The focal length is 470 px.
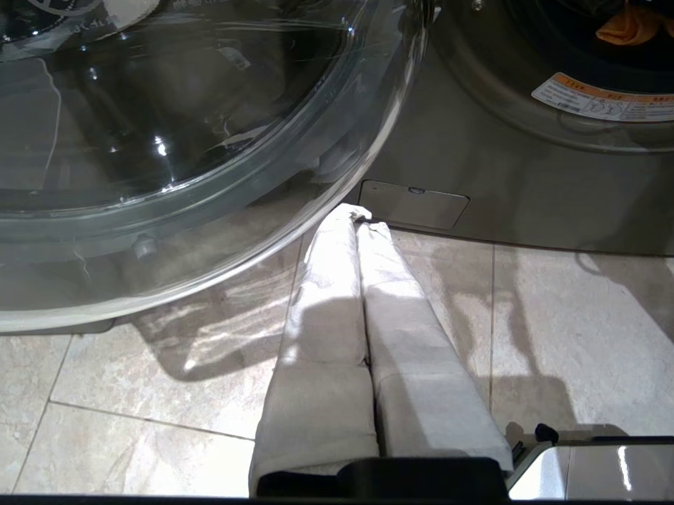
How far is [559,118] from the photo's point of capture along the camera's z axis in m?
0.57

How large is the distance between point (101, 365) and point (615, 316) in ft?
2.80

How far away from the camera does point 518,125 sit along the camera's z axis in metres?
0.56

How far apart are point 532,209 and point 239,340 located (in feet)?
1.65

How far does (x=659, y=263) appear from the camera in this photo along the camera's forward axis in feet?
2.78

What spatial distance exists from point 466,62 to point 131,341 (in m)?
0.64

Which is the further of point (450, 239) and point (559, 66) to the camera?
point (450, 239)

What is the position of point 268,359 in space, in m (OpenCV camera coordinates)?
(-0.114, 0.174, 0.750)

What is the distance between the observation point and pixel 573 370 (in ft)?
2.50

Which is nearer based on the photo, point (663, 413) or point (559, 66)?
point (559, 66)

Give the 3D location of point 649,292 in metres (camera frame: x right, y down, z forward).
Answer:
(0.531, 0.069, 0.825)

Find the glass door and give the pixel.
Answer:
(105, 136)

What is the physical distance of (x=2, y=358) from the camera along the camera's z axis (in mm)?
730

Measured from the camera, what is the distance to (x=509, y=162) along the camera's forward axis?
0.62m

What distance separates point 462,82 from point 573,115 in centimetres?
15.6

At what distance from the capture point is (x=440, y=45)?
0.48 m

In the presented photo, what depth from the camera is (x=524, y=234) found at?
80.0cm
